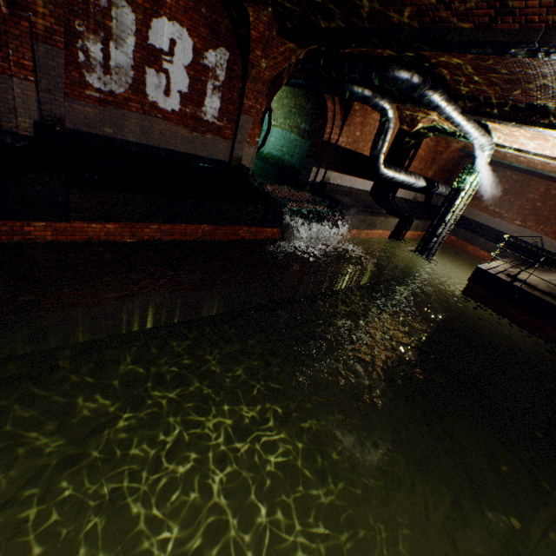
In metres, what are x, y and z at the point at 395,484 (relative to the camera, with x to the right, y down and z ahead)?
(3.31, 5.81, 7.83)

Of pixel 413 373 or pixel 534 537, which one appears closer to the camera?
pixel 534 537

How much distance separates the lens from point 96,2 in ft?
19.5

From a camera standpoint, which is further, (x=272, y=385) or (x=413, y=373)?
(x=413, y=373)

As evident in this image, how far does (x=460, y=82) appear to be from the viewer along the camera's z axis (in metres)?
7.51

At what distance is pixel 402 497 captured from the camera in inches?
294

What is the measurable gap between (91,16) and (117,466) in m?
9.89

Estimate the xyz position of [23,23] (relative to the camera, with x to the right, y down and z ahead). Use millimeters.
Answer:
(-4992, -4992, 5461)

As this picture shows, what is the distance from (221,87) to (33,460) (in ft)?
34.2

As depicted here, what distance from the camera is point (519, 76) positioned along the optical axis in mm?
6102

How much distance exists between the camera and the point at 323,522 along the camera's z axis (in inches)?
260

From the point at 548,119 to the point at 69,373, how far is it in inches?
549

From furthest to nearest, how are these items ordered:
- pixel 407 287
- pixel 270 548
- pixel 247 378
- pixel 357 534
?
1. pixel 407 287
2. pixel 247 378
3. pixel 357 534
4. pixel 270 548

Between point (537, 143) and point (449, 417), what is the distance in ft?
35.6

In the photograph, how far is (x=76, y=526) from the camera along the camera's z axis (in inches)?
208

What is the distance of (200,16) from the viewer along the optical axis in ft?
23.4

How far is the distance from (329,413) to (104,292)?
7.85 meters

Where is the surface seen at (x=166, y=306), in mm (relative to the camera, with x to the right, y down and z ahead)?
(-3489, 882, 8688)

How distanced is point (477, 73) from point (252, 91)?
19.7ft

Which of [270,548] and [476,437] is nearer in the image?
[270,548]

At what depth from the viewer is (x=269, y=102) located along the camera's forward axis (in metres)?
9.50

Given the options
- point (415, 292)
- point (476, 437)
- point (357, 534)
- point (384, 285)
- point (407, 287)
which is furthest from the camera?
point (415, 292)

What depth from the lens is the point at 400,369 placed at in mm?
12055
